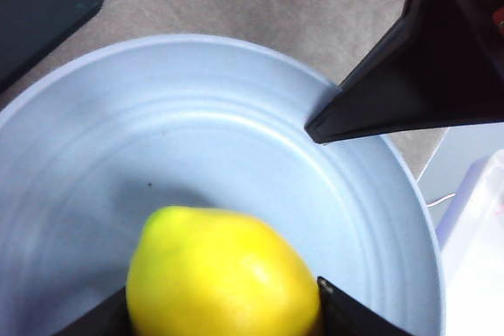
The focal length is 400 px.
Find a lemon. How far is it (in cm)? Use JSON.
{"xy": [223, 300], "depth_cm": 10.0}
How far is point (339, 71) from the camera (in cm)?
33.4
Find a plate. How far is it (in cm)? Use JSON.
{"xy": [190, 120], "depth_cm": 21.2}
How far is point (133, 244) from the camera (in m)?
0.208
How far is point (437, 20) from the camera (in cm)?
13.0
